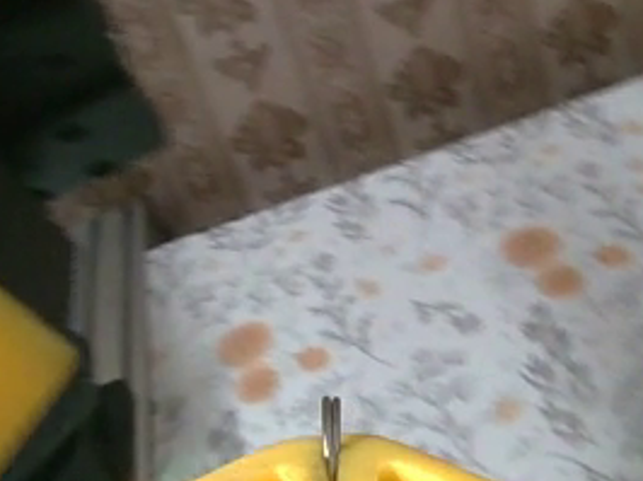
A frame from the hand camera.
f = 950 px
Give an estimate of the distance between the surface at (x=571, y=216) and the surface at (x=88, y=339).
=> Approximately 352 millimetres
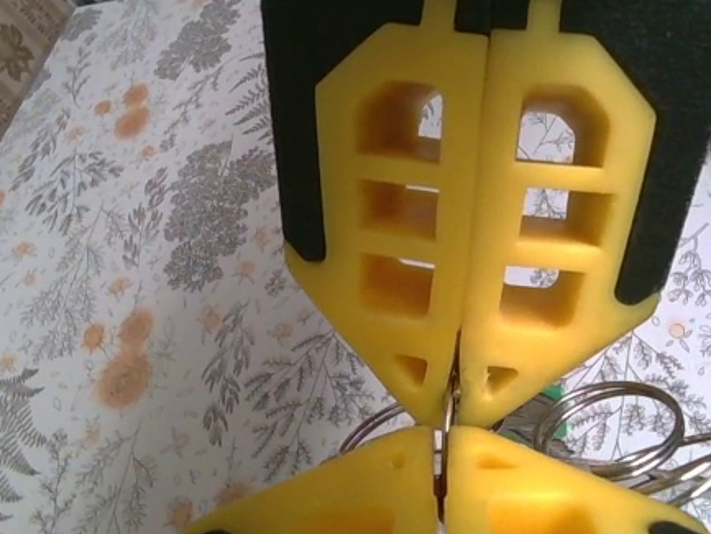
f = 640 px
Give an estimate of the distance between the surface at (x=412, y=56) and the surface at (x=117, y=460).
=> Approximately 467 millimetres
